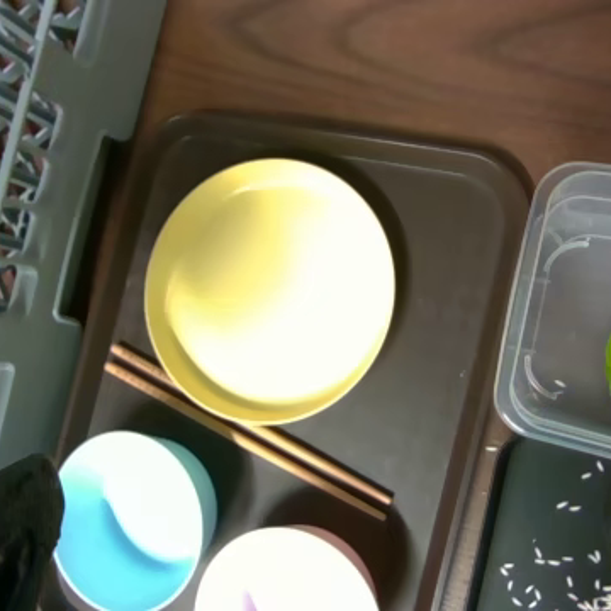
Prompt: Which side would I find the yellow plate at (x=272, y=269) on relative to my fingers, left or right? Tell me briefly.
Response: Hmm, left.

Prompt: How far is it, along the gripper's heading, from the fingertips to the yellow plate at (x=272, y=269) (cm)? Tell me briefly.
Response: 30.4cm from the fingertips.

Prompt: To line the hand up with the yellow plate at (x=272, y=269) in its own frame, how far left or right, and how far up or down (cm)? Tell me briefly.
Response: It's 4.1cm to the left and 7.3cm down.

